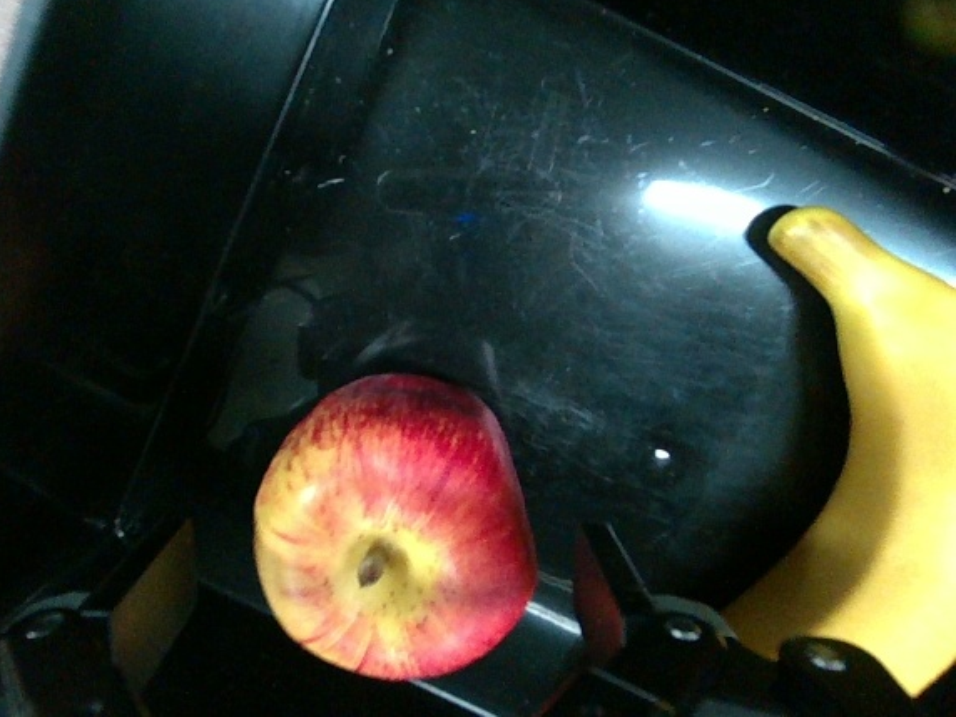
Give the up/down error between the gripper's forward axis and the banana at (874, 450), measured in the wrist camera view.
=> up 1.1 in
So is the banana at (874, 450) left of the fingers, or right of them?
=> right
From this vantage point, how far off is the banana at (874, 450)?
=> 6.9 in
